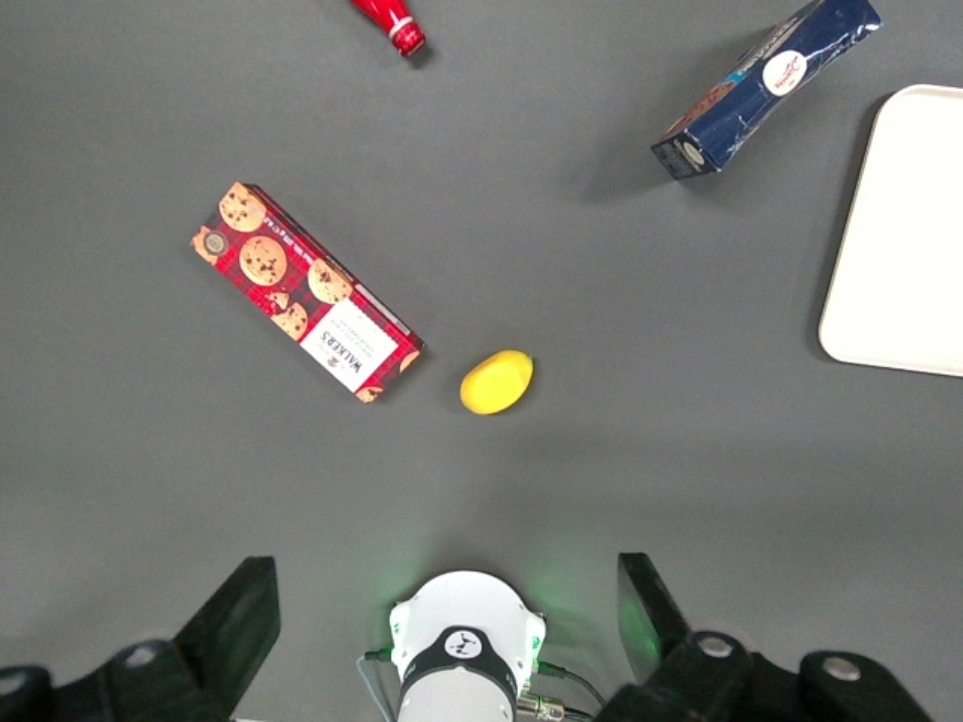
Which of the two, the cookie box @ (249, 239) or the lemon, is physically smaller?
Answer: lemon
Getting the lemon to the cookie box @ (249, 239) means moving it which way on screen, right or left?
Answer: left
